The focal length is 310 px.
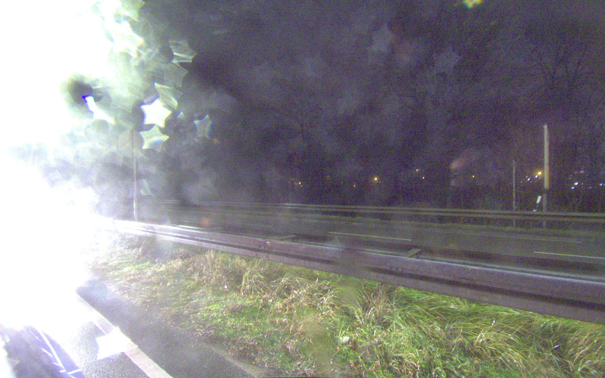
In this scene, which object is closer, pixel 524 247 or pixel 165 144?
pixel 524 247

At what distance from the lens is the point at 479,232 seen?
1162 cm

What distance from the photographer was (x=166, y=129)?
73.6 metres

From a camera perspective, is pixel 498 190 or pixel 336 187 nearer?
pixel 498 190

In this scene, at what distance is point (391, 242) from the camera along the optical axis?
8832 millimetres

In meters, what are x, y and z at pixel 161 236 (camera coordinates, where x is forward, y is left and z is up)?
(6.48, 2.81, -0.97)

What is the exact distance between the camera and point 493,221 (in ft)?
43.7

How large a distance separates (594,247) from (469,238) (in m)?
2.84

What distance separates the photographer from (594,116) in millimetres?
29297

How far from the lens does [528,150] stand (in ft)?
38.2

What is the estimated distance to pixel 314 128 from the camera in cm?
3505

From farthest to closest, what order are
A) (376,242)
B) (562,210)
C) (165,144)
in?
(165,144) > (562,210) > (376,242)

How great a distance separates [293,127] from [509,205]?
126 feet

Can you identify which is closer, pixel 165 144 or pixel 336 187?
pixel 336 187

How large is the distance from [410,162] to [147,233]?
81.4ft

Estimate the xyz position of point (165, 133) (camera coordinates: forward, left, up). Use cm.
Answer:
(7244, 3051, 1219)

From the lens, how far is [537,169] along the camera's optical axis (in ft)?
37.6

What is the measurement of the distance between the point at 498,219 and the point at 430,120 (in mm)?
17516

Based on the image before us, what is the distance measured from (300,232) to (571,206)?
11.5 metres

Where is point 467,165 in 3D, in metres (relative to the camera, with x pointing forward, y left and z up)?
(18.93, -10.22, 1.32)

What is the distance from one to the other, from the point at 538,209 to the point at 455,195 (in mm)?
5643

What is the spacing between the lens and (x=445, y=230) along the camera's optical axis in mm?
12251

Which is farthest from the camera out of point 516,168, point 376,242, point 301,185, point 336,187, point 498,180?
point 301,185
